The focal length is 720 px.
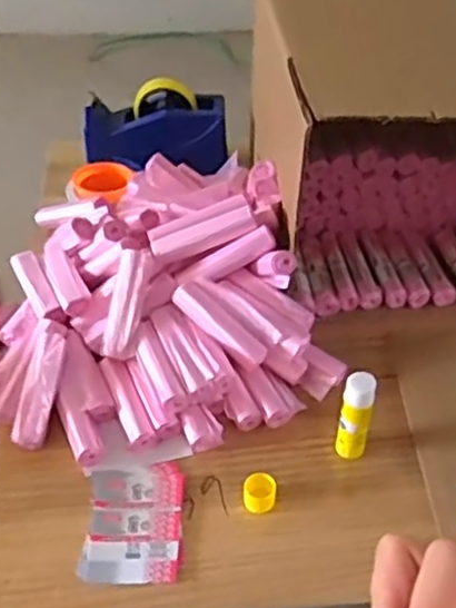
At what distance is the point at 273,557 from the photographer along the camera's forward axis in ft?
2.168

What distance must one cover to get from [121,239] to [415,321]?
359 mm

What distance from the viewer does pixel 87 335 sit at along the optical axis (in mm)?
827

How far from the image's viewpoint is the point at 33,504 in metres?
0.697

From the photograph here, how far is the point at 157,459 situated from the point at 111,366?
0.124 m

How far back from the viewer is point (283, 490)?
0.721 metres

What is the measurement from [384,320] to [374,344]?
43 millimetres

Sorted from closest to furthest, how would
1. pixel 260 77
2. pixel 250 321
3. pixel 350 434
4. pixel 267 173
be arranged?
pixel 350 434, pixel 250 321, pixel 267 173, pixel 260 77

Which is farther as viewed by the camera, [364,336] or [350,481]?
[364,336]

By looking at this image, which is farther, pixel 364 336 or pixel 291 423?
pixel 364 336

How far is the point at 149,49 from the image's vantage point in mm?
2519

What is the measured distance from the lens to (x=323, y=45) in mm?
781

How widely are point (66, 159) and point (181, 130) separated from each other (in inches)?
8.24

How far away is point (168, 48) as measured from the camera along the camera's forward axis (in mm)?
2541

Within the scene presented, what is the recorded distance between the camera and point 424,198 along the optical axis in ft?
3.124

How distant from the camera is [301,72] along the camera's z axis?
803mm

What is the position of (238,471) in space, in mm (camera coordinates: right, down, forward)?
(11, 172, 729)

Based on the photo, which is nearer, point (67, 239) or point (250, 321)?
point (250, 321)

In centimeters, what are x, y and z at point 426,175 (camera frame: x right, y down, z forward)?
(25.3, -16.1, 92.8)

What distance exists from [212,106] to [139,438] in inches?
21.30

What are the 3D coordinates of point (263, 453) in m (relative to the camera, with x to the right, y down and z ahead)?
(0.037, 0.157, 0.745)

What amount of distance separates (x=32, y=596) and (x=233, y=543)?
18.3cm

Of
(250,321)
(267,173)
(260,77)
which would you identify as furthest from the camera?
(260,77)
